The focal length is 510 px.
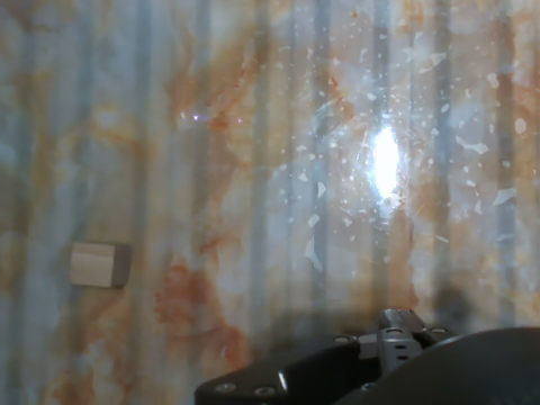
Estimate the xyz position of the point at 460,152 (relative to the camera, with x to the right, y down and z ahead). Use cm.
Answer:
(14.0, -3.7, 36.5)

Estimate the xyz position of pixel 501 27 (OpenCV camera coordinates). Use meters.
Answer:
(0.171, -0.130, 0.366)

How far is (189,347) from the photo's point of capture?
383mm

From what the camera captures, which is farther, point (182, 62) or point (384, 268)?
point (182, 62)

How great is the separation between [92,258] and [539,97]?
339mm

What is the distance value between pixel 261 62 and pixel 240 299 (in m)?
0.18

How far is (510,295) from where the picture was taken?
0.35m

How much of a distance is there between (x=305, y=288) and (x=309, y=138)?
0.11 metres

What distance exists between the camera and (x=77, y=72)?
0.41m

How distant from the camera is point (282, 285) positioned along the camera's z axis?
0.38 meters

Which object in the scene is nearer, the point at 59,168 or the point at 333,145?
the point at 333,145

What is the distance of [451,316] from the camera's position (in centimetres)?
35.9

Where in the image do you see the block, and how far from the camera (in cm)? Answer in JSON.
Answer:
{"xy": [98, 264], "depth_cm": 36.4}

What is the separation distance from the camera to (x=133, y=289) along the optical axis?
391mm

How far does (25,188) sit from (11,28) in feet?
0.41

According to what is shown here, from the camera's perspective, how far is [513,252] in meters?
0.36

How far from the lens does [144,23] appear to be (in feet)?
1.32
